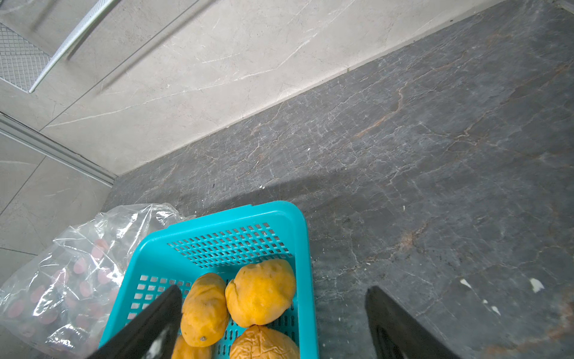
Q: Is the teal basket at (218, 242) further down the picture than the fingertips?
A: no
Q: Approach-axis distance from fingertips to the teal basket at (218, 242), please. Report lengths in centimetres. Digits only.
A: 14.1
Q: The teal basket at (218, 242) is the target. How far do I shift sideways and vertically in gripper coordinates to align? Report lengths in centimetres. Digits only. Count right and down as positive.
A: [-7.9, 10.1]
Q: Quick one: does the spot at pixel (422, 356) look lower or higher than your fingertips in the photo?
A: lower
